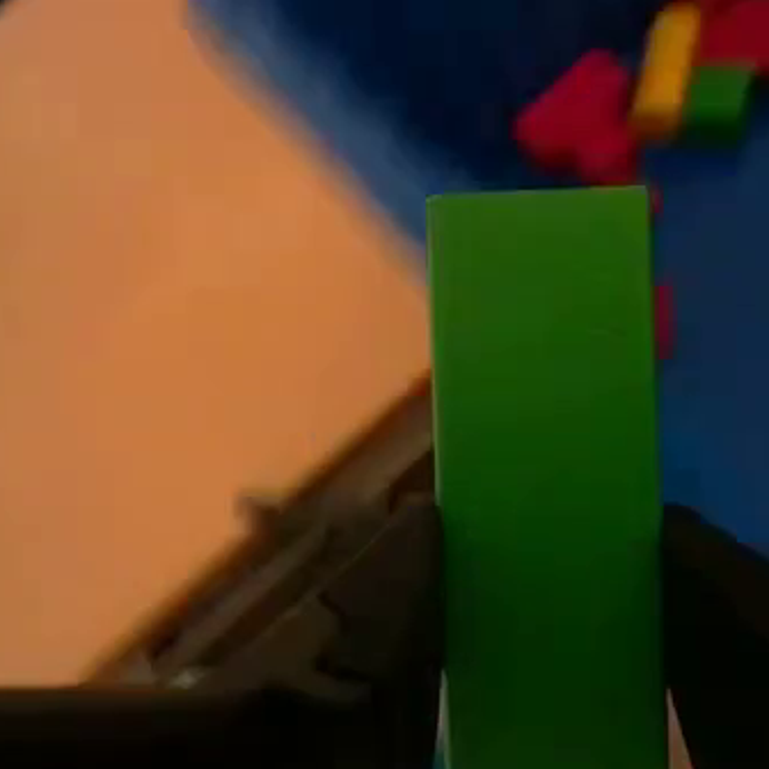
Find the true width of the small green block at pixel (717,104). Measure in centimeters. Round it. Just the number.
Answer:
3
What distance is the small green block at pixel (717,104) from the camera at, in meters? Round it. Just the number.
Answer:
0.38
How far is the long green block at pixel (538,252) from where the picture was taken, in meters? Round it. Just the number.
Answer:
0.10
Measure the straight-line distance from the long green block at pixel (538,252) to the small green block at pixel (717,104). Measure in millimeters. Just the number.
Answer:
333
